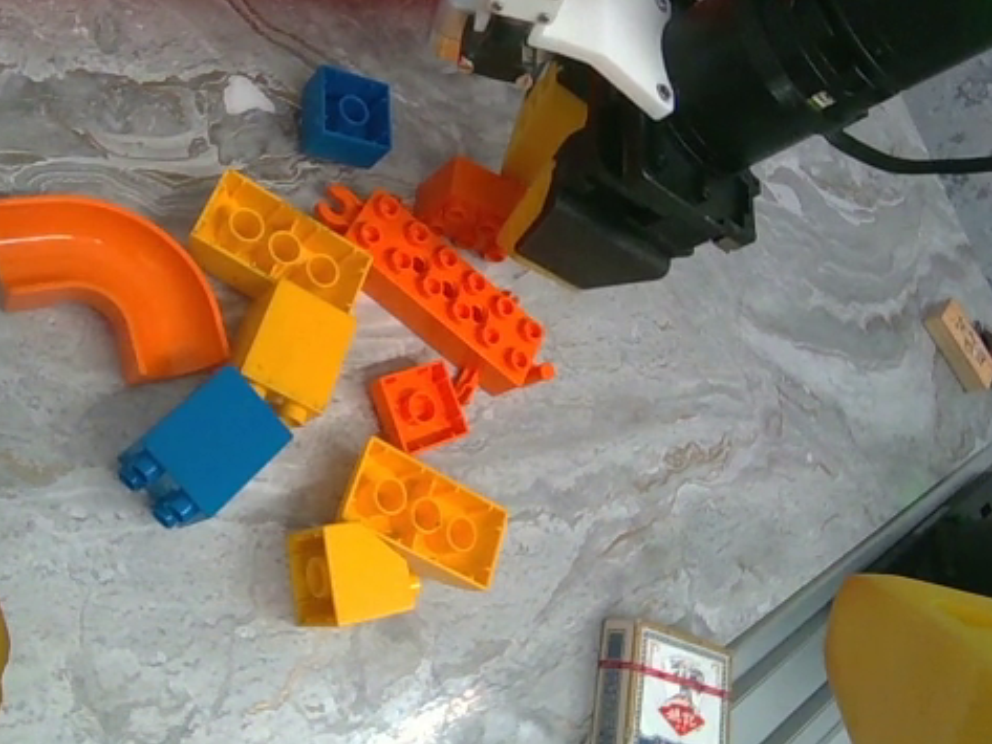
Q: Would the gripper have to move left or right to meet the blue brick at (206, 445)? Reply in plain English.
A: The side of the gripper that the blue brick at (206, 445) is on is the left.
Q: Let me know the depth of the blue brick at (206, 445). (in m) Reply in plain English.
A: The image puts the blue brick at (206, 445) at a depth of 0.251 m.
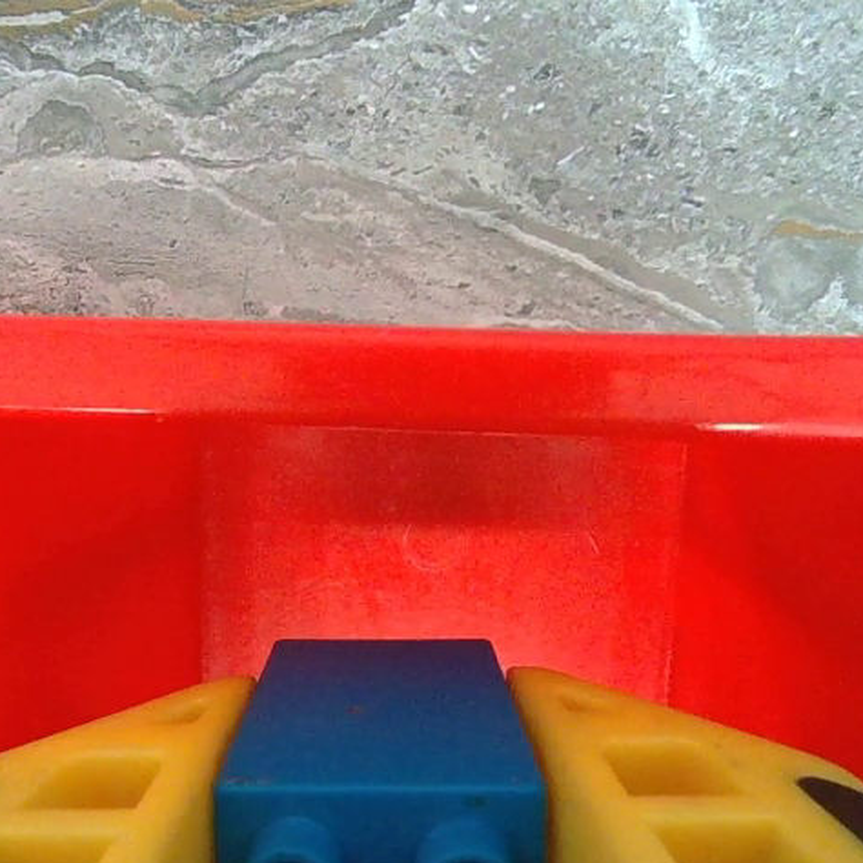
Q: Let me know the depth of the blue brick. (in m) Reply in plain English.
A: The image puts the blue brick at a depth of 0.074 m.
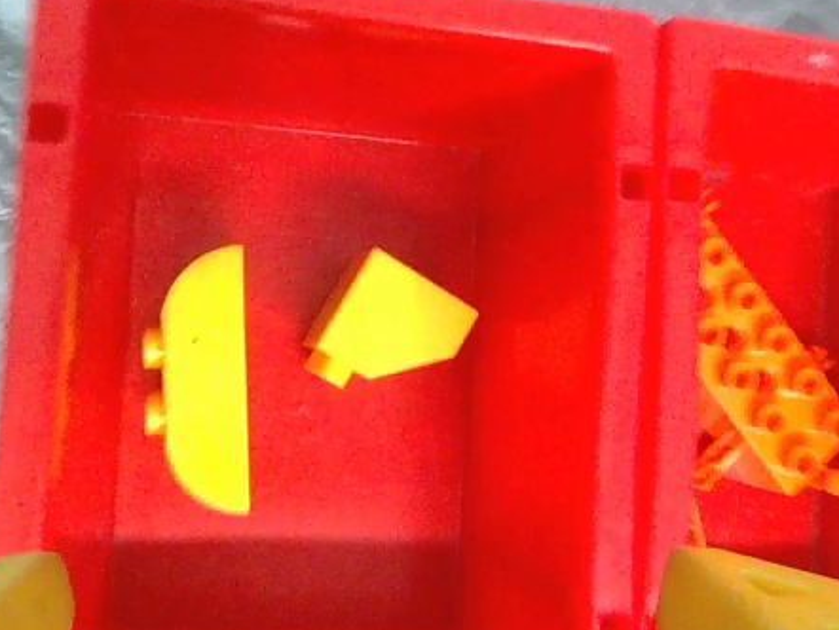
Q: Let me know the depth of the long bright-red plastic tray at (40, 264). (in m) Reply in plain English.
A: The image puts the long bright-red plastic tray at (40, 264) at a depth of 0.127 m.
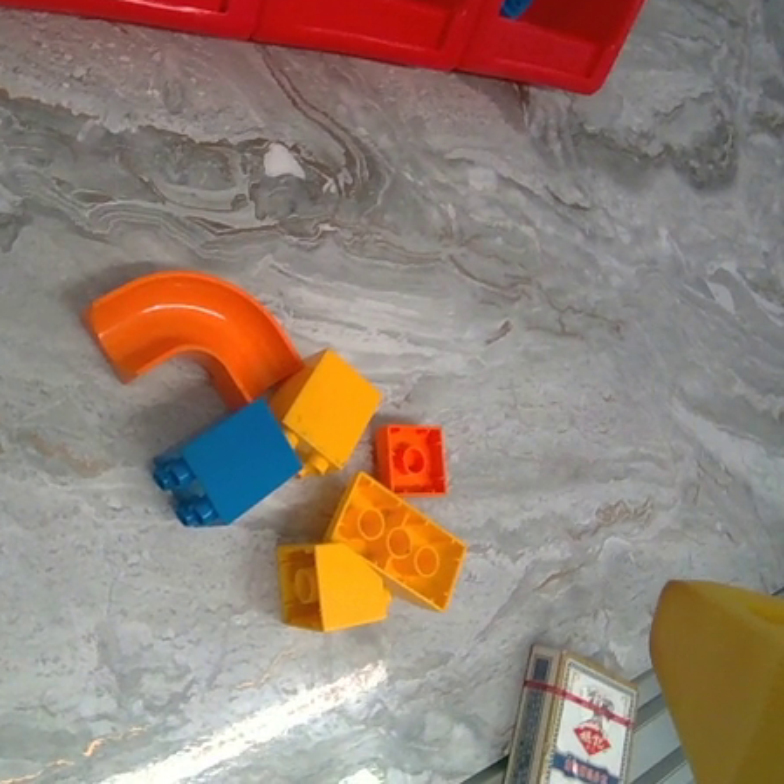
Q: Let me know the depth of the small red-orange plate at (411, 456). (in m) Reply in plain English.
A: The image puts the small red-orange plate at a depth of 0.316 m.
